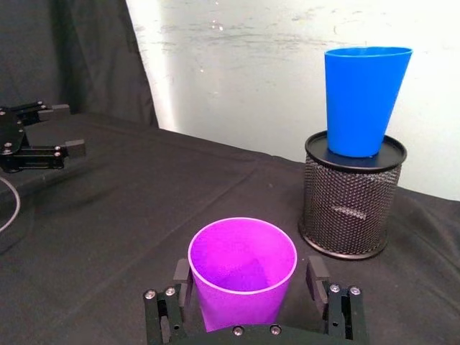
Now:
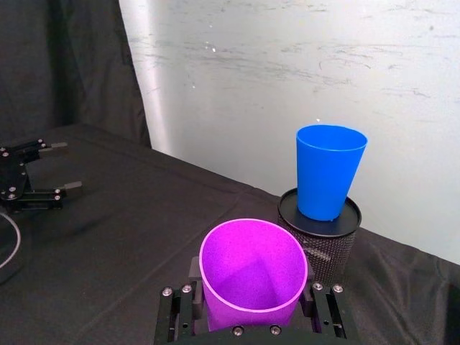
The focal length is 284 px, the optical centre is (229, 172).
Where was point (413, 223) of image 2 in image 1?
[447, 195]
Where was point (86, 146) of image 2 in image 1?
[93, 130]
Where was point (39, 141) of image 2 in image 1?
[39, 103]
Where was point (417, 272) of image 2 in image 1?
out of view
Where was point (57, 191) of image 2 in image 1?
[57, 148]
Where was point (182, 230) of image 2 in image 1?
[196, 197]
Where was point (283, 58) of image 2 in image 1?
[294, 28]
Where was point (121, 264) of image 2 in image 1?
[130, 230]
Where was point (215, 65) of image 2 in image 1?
[223, 45]
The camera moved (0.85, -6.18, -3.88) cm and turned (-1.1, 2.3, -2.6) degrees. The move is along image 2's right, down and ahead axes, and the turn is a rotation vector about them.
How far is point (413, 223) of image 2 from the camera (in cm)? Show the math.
In image 1: (447, 195)
Lens distortion: small
With the camera's turn undone = (447, 195) rotated by (1.1, -2.3, 2.6) degrees = (428, 198)
Shift in y = 198 − 223 = -25 px
Pixels from centre = 198 − 172 = 26 px
Depth = (focal length × move down − pixels from centre × move ahead) ÷ shift = (284 × (-6.18) − 26 × (-3.88)) ÷ (-25) = (-1755.12 − (-100.88)) ÷ (-25) = -1654.24 ÷ (-25) = 66.2 cm
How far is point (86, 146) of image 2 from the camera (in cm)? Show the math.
In image 1: (93, 130)
Lens distortion: small
With the camera's turn undone = (93, 130) rotated by (1.1, -2.3, 2.6) degrees = (80, 117)
Shift in y = 117 − 146 = -29 px
Pixels from centre = 117 − 172 = -55 px
Depth = (focal length × move down − pixels from centre × move ahead) ÷ shift = (284 × (-6.18) − (-55) × (-3.88)) ÷ (-29) = (-1755.12 − 213.4) ÷ (-29) = -1968.52 ÷ (-29) = 67.9 cm
